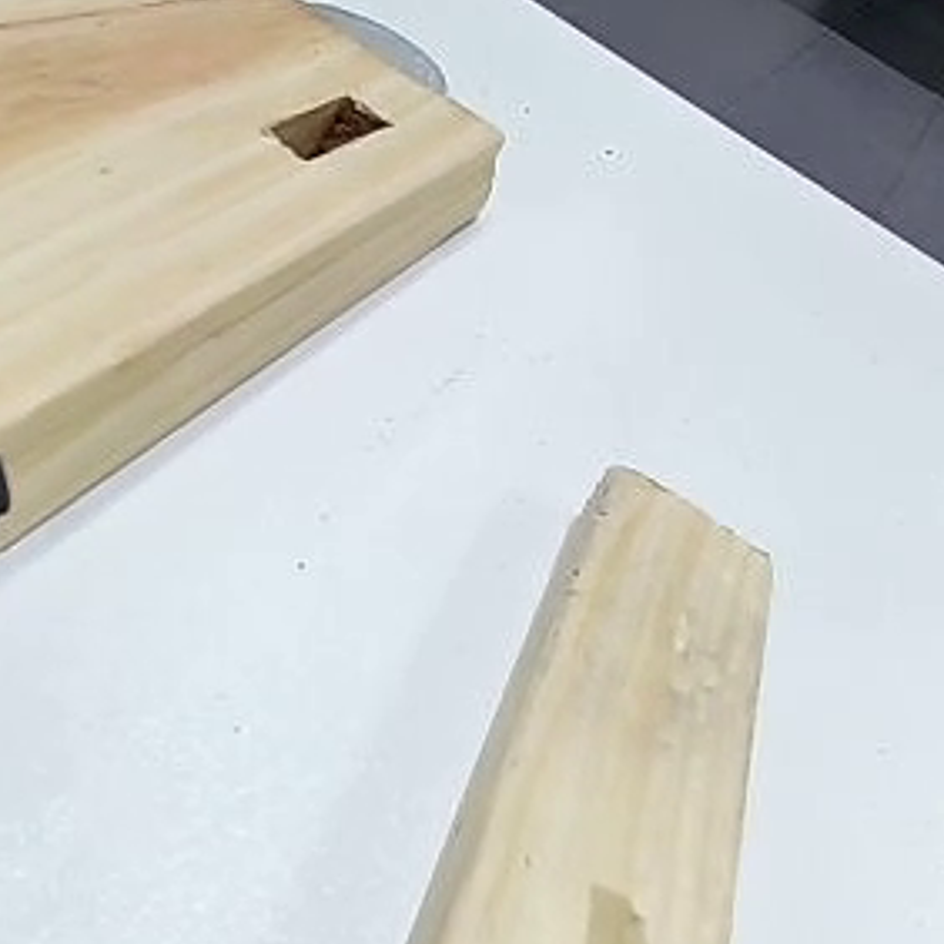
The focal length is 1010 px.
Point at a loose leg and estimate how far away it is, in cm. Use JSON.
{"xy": [610, 701], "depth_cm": 14.7}
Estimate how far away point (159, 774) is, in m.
0.134
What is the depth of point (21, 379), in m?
0.142
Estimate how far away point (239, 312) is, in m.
0.181
